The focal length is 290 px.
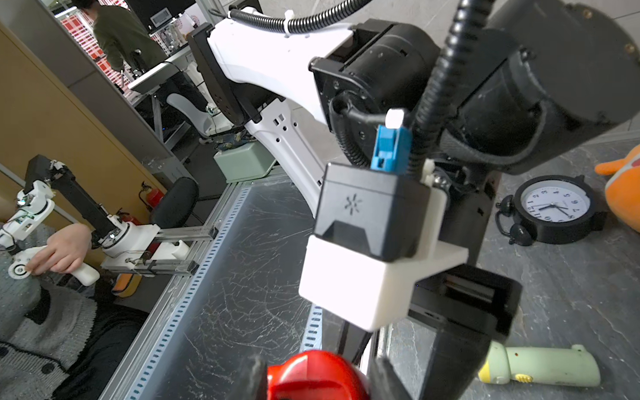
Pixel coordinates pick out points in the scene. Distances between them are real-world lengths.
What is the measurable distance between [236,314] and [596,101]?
0.642 m

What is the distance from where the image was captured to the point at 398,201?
0.285 ft

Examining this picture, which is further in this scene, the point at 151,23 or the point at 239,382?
the point at 151,23

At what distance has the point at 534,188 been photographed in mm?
487

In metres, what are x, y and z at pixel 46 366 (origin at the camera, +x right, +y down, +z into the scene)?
(-0.676, 0.387, 0.714)

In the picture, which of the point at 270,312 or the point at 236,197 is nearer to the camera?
the point at 270,312

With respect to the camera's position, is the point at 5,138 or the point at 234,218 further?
the point at 5,138

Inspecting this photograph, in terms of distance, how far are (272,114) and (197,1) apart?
410mm

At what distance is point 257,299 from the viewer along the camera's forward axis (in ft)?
2.048

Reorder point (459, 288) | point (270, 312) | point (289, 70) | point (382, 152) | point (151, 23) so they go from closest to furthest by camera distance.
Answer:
point (382, 152), point (459, 288), point (289, 70), point (270, 312), point (151, 23)

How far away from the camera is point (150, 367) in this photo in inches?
24.76

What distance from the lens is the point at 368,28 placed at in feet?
0.728

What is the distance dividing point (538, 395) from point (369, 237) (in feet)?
1.374

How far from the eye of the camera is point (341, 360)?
0.089m

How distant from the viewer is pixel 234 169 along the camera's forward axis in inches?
38.16

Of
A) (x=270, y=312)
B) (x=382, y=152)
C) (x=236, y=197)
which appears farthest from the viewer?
(x=236, y=197)

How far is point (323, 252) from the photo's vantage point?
98 millimetres

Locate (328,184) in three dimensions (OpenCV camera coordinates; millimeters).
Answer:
(3, -5, 99)

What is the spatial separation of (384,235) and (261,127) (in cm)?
34.1

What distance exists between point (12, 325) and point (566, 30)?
3.520ft

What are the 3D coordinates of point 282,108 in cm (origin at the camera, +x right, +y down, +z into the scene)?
(-5.3, -11.8, 40.2)

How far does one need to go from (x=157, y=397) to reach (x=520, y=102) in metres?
0.732

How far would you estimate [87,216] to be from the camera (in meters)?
0.827
